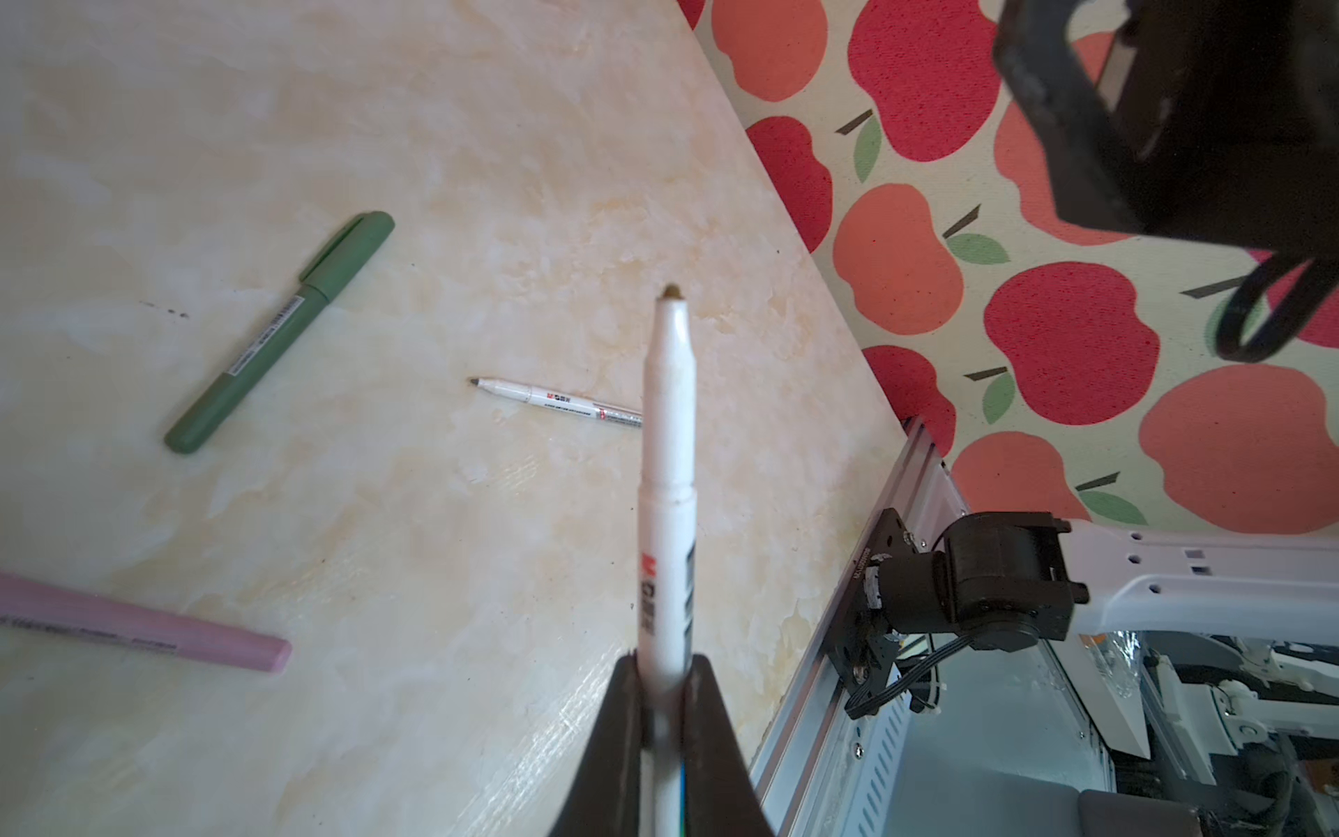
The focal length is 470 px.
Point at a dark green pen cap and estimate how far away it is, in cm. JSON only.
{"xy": [351, 248], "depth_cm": 23.3}
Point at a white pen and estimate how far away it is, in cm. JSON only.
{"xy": [667, 495], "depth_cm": 7.6}
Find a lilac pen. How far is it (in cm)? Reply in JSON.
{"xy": [150, 635], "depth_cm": 15.3}
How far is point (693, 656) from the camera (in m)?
0.09
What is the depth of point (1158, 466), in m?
0.53
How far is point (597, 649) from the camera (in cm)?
25.6
